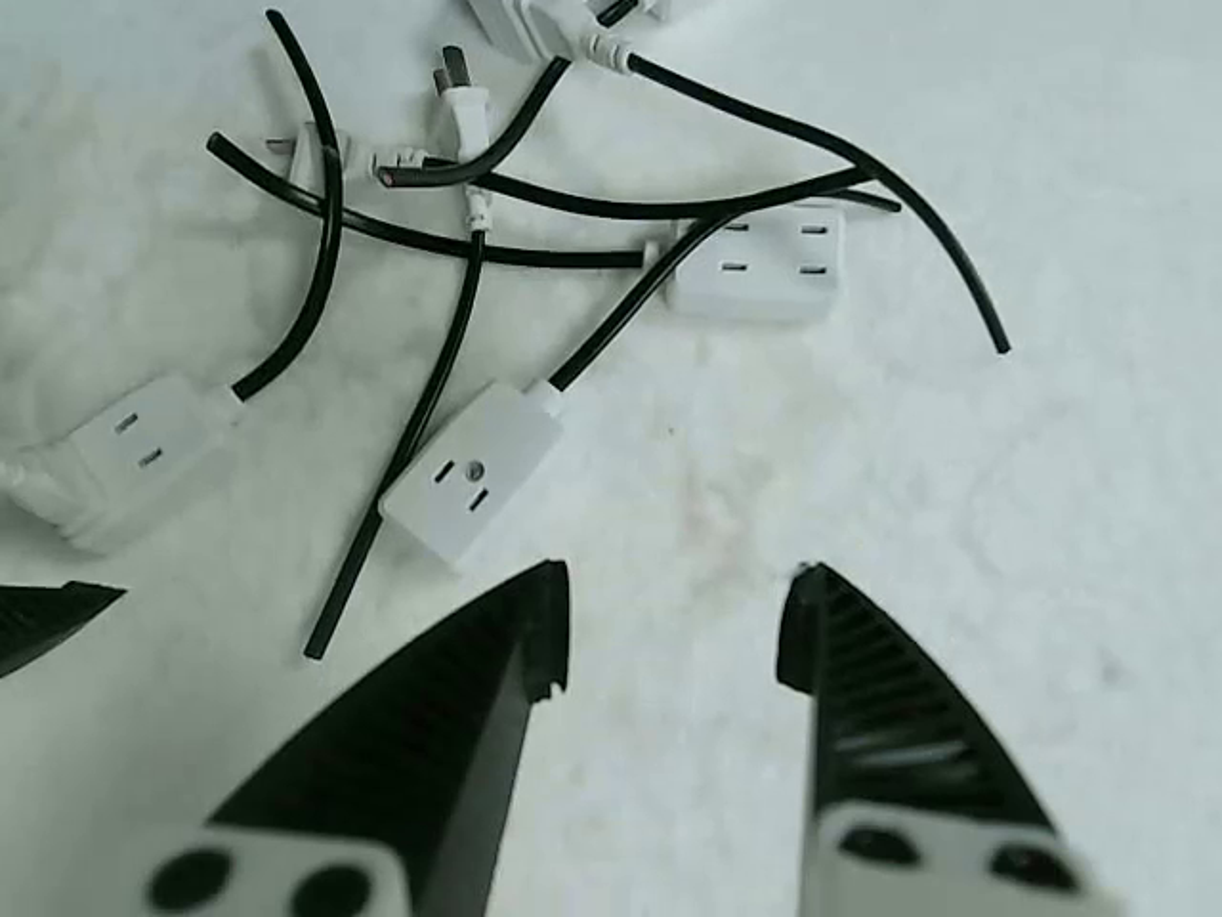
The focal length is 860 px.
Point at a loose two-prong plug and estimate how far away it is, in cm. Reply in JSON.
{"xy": [455, 86], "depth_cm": 25.1}
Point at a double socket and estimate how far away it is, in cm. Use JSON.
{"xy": [764, 258], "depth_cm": 23.8}
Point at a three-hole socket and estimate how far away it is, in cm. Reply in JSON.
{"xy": [474, 472], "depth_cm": 22.8}
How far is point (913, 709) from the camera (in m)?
0.098
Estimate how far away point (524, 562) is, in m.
0.243
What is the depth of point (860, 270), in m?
0.260
